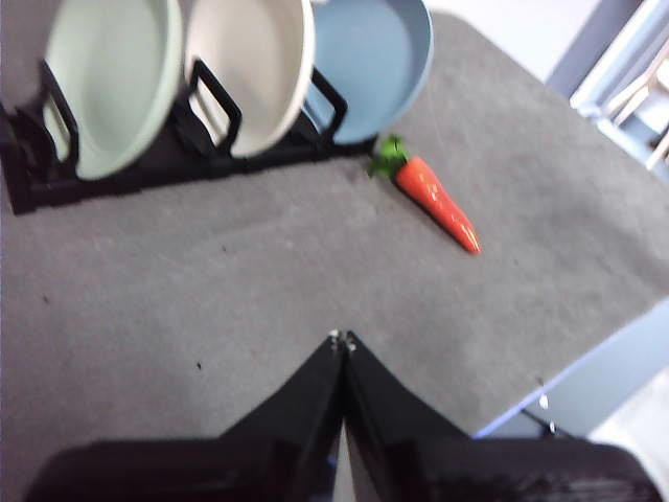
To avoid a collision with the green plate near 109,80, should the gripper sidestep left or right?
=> right
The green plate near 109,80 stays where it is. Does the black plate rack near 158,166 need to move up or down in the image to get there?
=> up
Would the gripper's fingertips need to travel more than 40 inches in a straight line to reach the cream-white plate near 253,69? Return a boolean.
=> false
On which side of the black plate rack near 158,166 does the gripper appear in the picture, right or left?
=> right
